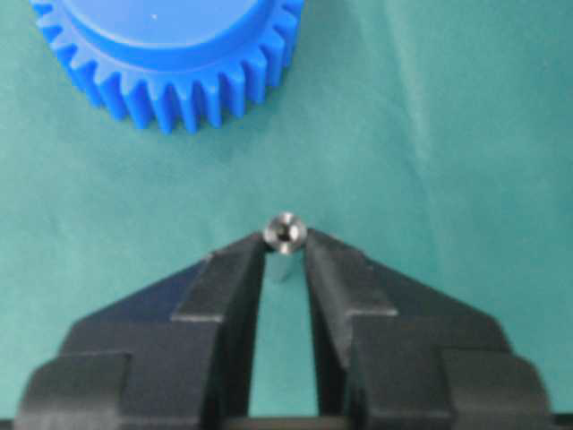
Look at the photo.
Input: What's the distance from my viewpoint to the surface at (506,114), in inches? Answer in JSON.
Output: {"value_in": 8.6}
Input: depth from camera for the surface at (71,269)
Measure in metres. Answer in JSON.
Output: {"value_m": 0.194}
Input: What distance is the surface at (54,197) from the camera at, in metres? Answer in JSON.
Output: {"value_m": 0.201}
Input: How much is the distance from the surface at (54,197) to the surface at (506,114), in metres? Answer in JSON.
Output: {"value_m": 0.167}
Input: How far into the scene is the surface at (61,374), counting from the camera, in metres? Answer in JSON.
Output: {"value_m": 0.077}
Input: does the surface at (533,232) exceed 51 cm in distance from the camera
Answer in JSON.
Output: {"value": false}
